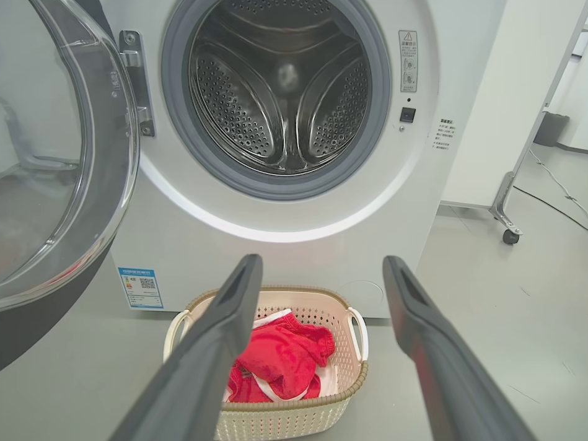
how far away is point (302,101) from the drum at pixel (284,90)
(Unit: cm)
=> Around 4.8cm.
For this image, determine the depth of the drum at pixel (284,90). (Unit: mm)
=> About 741mm.
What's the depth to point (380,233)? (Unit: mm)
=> 558mm.
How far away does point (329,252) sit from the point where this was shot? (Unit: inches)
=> That's 23.2in.
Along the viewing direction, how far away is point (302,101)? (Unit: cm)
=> Around 75.1cm.
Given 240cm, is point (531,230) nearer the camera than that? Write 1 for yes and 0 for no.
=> 1
